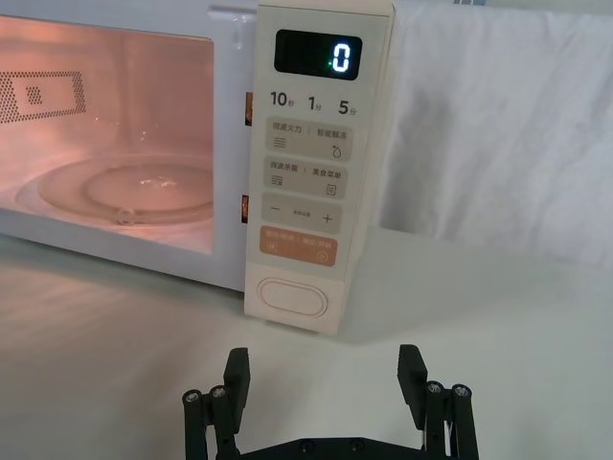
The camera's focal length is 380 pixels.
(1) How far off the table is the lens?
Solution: 22.3 cm.
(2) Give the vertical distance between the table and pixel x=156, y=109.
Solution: 10.9 cm.
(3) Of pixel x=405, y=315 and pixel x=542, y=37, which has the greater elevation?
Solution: Pixel x=542, y=37.
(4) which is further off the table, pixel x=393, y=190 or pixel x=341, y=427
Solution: Pixel x=393, y=190.
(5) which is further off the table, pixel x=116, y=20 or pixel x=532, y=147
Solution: Pixel x=116, y=20.
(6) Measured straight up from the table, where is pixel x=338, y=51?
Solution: 22.4 cm.
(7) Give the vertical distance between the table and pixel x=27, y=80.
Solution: 15.1 cm.
